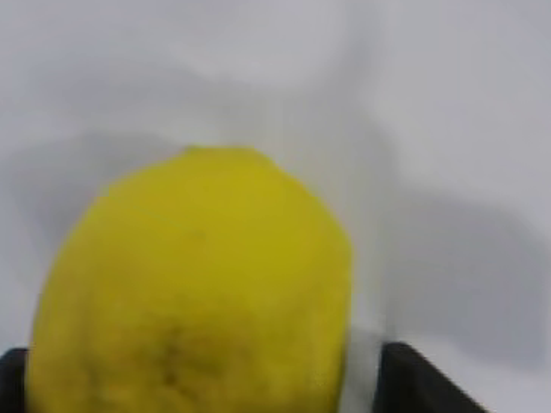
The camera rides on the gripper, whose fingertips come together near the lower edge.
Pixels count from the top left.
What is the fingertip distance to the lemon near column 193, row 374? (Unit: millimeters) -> Roughly 36 millimeters
